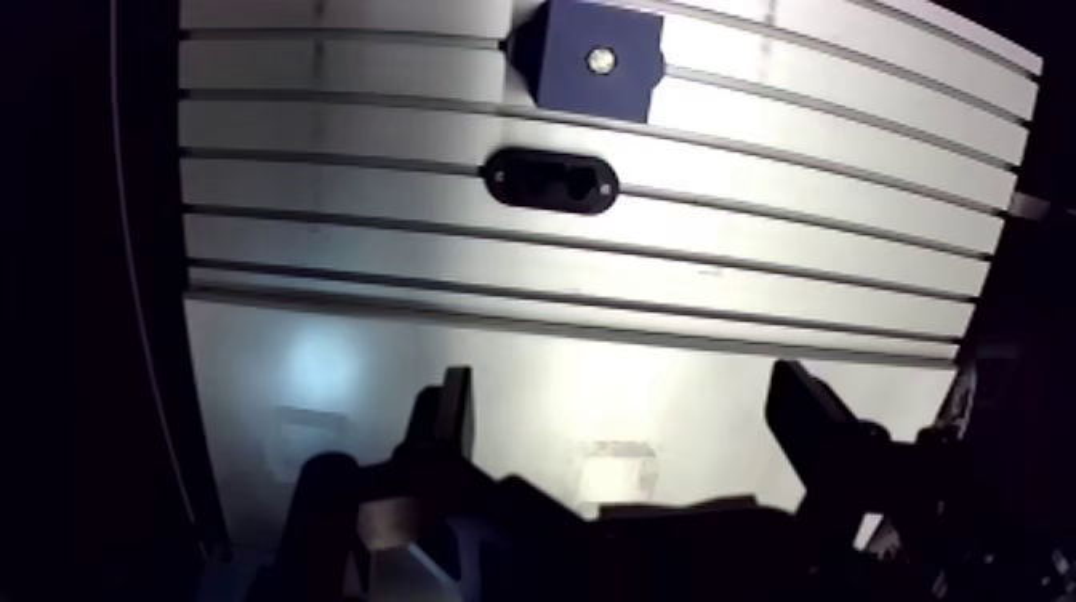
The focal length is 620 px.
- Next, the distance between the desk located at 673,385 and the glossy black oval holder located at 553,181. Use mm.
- 223 millimetres.
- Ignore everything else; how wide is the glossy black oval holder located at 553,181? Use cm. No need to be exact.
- 5 centimetres.
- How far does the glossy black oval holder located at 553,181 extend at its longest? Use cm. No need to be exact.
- 11 centimetres.
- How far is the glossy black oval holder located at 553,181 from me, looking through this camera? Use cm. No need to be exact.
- 46 centimetres.
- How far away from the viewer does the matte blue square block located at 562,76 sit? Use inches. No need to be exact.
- 15 inches.
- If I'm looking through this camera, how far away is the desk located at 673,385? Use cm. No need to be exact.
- 55 centimetres.
